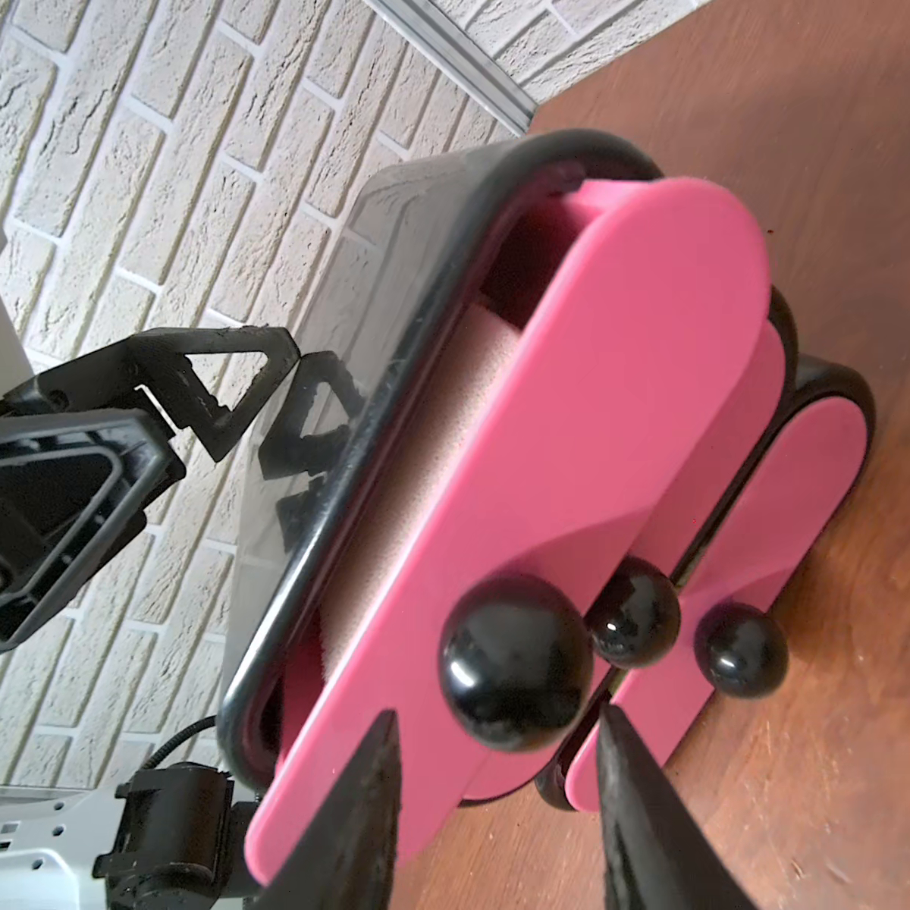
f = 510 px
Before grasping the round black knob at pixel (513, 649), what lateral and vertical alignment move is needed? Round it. 0.00m to the right, 0.01m up
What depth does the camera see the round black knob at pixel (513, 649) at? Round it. approx. 0.10m
